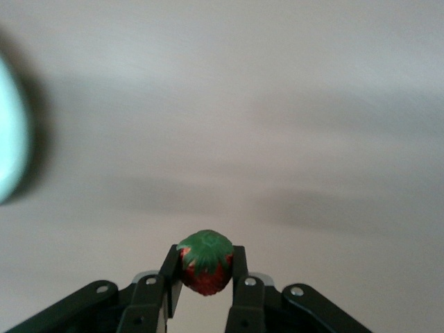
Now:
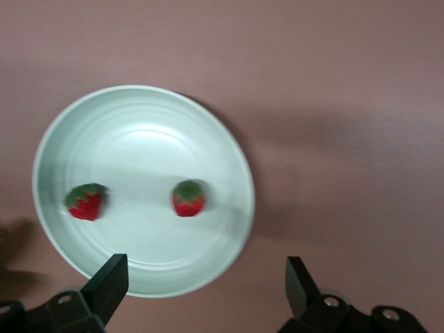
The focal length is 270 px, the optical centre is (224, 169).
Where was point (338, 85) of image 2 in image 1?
out of view
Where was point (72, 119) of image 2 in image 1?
out of view
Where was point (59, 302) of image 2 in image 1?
on the gripper
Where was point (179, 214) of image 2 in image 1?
out of view
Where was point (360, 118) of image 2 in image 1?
out of view
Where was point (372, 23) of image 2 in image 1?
out of view
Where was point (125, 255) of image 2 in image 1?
on the gripper
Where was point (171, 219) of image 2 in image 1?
out of view
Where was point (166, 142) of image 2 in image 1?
out of view
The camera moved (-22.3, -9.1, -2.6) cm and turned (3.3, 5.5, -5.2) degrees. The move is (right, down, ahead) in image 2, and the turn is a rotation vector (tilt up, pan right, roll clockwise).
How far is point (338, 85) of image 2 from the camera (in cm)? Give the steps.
In image 1: out of view, so can't triangulate
Estimated depth ≈ 23.2 cm
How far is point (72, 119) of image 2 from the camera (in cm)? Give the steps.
In image 1: out of view, so can't triangulate
Estimated depth ≈ 23.1 cm
